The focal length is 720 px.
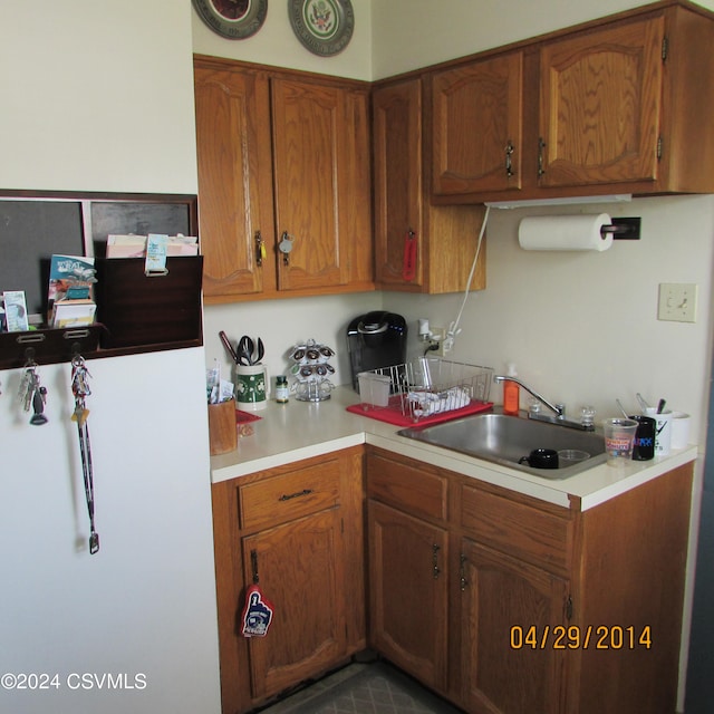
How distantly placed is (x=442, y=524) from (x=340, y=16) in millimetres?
1800

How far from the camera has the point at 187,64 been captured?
179 centimetres

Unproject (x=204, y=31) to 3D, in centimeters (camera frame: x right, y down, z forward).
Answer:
(-48, -103, 228)

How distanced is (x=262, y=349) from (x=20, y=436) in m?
1.07

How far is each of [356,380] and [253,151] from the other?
98 centimetres

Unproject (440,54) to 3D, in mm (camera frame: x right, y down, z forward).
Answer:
(276, -1004, 2393)

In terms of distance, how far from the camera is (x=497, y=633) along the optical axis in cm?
201

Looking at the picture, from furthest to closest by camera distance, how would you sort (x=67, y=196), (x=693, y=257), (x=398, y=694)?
(x=398, y=694) → (x=693, y=257) → (x=67, y=196)

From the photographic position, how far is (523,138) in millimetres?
2061

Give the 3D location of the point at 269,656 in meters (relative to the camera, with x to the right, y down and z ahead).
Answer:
(-0.27, 0.91, 2.20)

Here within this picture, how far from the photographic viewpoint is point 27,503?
167 cm

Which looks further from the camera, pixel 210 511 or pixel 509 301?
pixel 509 301

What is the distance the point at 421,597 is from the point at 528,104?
1502 mm

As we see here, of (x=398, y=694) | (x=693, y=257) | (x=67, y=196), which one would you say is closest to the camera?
(x=67, y=196)

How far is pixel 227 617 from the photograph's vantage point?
82.4 inches

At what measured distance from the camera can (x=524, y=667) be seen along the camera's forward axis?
76.4 inches

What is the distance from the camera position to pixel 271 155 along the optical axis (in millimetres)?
2361

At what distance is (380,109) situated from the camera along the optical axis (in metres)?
2.54

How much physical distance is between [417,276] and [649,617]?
127 cm

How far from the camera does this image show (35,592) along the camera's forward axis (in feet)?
5.58

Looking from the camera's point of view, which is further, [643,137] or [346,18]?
[346,18]

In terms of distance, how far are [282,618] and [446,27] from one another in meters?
1.96

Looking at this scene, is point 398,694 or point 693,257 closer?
point 693,257
